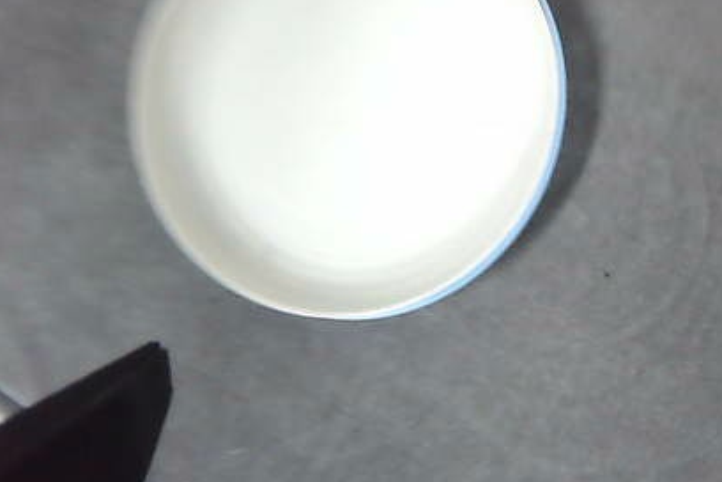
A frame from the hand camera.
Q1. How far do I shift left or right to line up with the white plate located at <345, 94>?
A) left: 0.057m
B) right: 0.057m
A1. A)

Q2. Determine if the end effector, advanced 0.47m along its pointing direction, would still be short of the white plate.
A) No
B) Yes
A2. A)

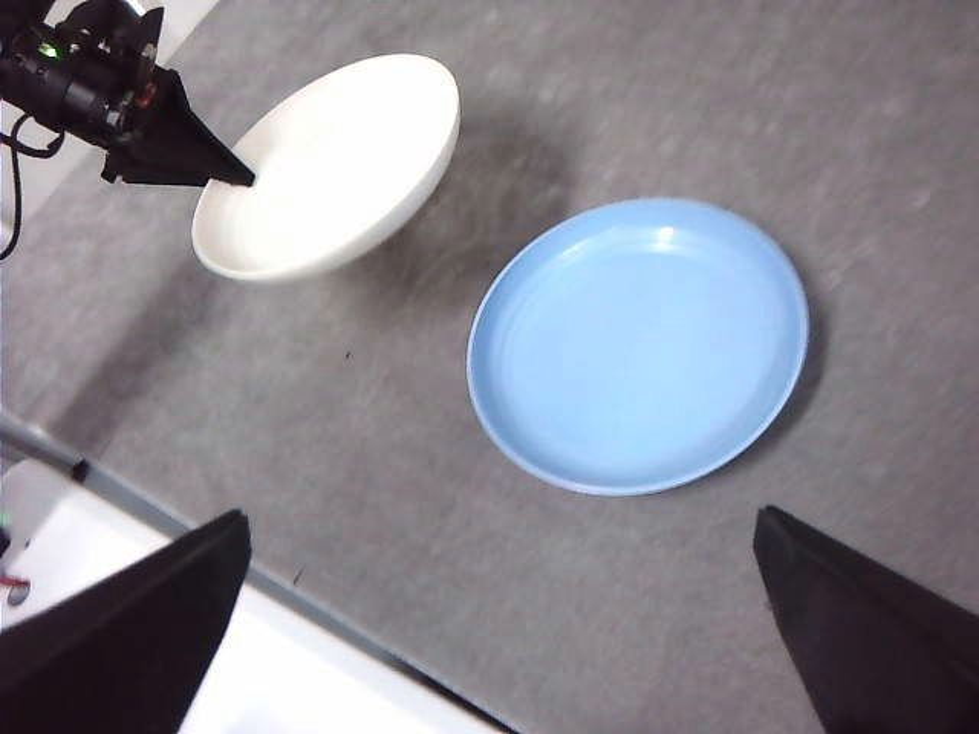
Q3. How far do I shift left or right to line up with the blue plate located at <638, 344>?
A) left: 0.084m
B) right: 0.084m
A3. B)

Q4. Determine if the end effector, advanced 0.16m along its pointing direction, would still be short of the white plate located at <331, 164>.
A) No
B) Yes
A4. B)

